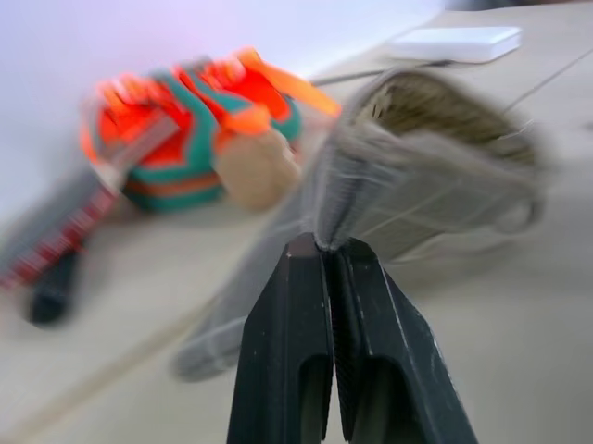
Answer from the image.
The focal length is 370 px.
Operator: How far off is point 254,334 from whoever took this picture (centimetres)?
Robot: 6.4 centimetres
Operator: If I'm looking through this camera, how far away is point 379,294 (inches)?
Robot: 2.7 inches
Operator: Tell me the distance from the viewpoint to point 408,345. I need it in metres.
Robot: 0.060 metres
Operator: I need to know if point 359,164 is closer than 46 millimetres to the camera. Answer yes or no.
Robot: no
